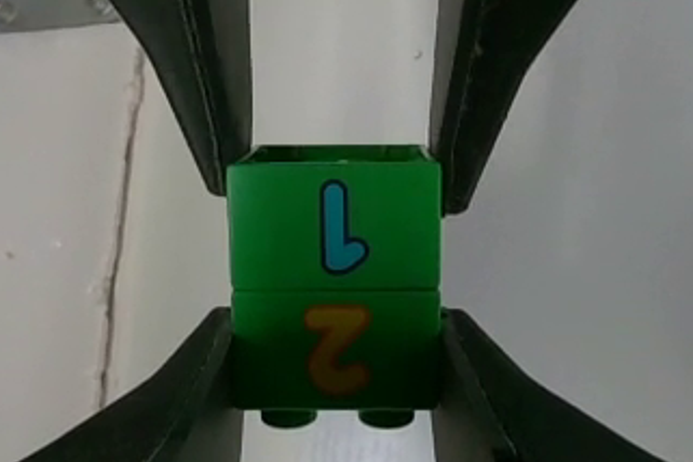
Q1. How wide do my fingers need to spread to hold the green brick seen at x=322, y=216 (centimeters)? Tell me briefly.
A1. Roughly 2.2 centimeters.

Q2. Whats the length of the green brick seen at x=322, y=216
Report lengths in centimeters. Tell me briefly.
A2. I'd guess 3.2 centimeters.

